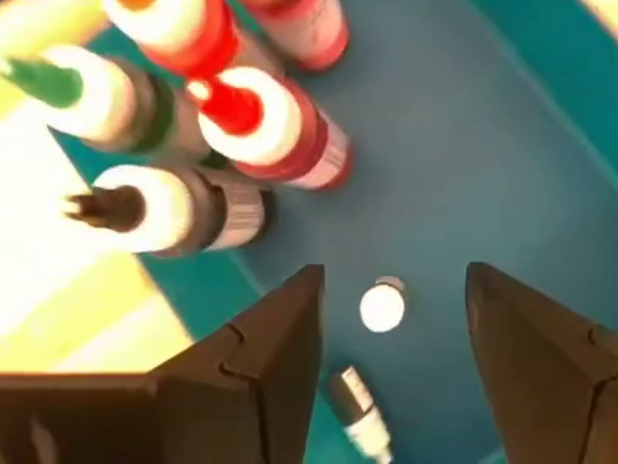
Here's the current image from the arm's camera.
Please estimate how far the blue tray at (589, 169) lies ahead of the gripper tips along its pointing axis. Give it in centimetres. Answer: approximately 11.3 centimetres
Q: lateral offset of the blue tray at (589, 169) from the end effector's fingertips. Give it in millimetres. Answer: 96 millimetres to the right
